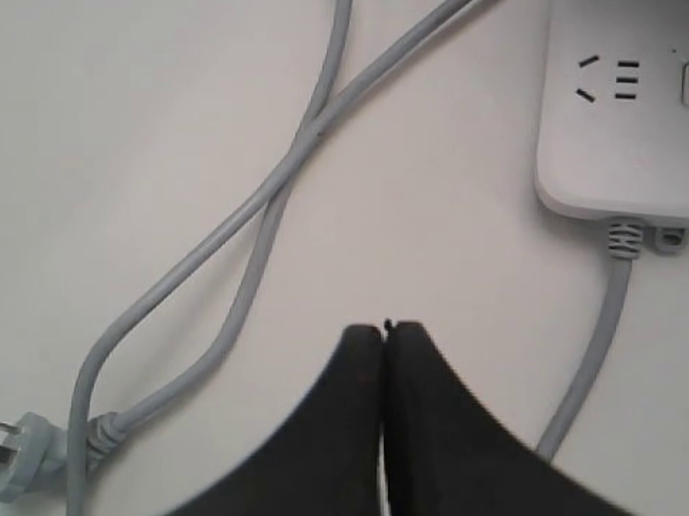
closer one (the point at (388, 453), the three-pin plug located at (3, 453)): the point at (388, 453)
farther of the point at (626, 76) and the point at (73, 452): the point at (73, 452)
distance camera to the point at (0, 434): 34 cm
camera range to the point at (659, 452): 26 cm
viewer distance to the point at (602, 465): 27 cm
